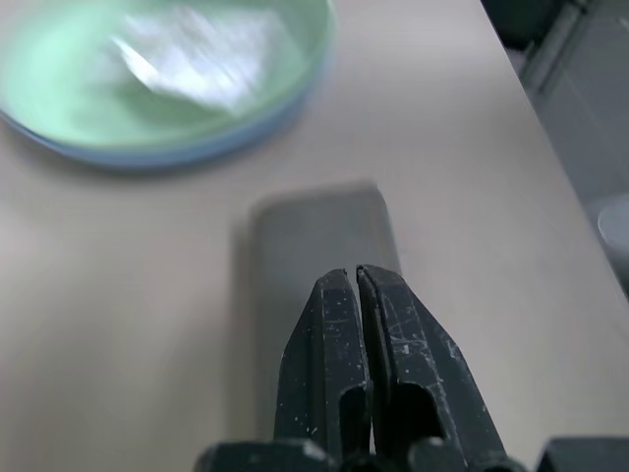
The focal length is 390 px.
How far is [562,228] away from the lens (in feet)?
0.559

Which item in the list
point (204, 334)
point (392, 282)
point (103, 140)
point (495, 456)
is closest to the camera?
point (495, 456)

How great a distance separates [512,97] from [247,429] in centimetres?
21.4

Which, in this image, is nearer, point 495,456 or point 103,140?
point 495,456

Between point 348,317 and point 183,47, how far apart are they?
19.5 cm

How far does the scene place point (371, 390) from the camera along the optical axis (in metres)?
0.062

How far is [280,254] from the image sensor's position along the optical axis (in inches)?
6.00

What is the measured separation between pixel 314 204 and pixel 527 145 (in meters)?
0.119

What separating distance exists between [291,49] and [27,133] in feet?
0.452

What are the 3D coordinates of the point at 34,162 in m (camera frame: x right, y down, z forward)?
(-0.141, -0.038, 0.194)

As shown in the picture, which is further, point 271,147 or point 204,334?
point 271,147

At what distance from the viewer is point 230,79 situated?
0.656 feet

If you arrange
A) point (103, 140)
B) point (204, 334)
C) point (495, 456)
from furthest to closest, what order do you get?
point (103, 140) > point (204, 334) > point (495, 456)

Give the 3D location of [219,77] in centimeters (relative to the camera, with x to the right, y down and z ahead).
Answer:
(-4.9, -8.3, 19.9)

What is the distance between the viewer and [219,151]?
0.184 m

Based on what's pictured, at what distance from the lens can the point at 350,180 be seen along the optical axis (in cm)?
18.5

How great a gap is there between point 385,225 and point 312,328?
9.5cm

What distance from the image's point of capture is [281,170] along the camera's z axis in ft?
0.615

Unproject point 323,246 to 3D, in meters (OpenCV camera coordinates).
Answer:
(0.004, 0.003, 0.153)

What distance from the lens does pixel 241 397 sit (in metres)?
0.139

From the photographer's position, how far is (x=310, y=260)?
5.92 inches

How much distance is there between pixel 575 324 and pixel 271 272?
118mm

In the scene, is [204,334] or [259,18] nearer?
[204,334]
